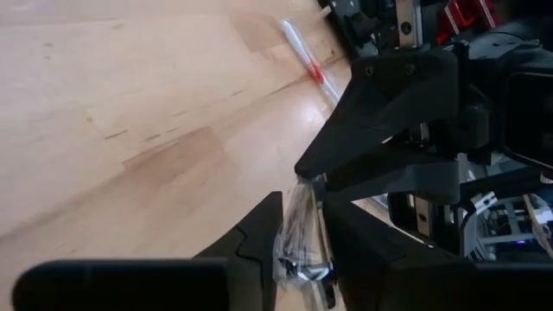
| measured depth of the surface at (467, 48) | 5.1 in |
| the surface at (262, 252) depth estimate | 2.5 in |
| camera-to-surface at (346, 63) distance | 19.1 in |
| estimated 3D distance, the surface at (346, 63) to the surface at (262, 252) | 18.8 in |
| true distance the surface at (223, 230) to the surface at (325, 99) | 9.6 in |
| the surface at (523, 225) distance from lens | 167.0 in |
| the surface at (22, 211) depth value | 4.9 in |
